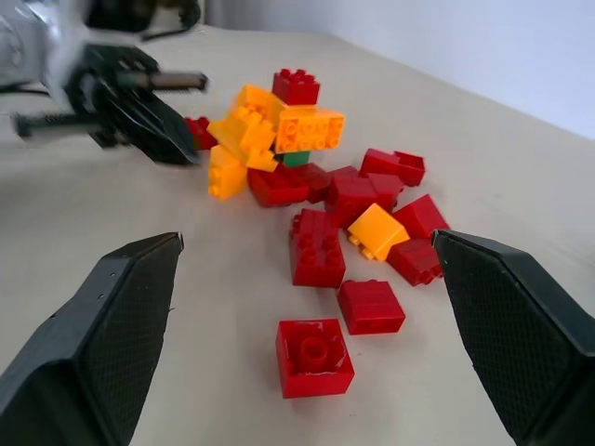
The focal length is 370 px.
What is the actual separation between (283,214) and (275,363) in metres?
0.13

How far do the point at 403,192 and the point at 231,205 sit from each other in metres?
0.17

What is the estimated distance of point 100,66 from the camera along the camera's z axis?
217 millimetres

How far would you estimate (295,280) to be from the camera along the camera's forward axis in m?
0.23

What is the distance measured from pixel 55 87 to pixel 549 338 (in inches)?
11.21

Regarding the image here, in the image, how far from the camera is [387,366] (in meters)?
0.20

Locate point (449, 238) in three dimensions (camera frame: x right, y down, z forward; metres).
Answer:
(0.040, 0.005, 0.094)

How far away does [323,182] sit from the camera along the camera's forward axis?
30.7 centimetres

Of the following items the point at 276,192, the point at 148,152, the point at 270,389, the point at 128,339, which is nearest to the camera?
the point at 128,339

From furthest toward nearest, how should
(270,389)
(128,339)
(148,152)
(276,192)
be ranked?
(276,192), (148,152), (270,389), (128,339)

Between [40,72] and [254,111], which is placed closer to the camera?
[40,72]

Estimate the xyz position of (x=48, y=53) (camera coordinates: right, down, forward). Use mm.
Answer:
(-157, -107, 232)

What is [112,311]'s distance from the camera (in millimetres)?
63

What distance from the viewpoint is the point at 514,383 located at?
0.07m

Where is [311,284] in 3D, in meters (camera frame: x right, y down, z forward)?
(0.012, 0.041, 0.233)

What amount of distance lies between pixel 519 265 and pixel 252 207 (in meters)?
0.23

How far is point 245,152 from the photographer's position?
0.913ft

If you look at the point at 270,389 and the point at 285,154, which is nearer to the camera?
the point at 270,389

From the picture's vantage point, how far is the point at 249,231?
10.51 inches

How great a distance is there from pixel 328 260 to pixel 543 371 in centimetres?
16.7

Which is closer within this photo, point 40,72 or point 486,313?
point 486,313

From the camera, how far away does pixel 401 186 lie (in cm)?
29.9

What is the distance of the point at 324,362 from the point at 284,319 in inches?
1.78
